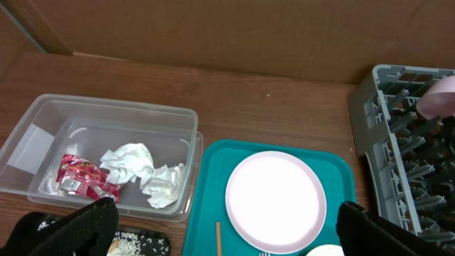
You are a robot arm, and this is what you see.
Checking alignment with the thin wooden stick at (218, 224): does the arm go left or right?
left

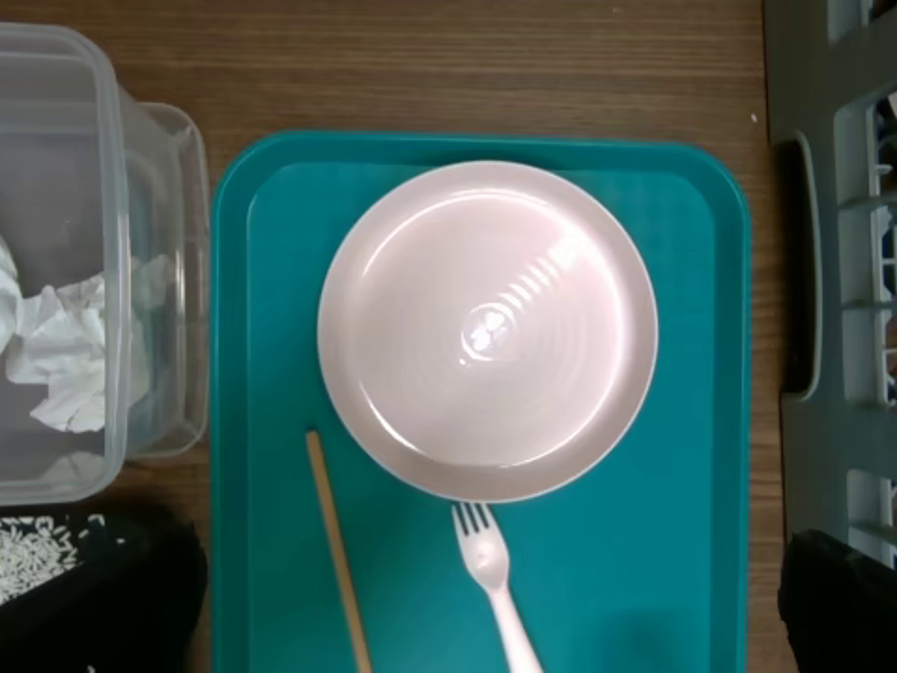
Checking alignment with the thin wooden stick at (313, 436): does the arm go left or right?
left

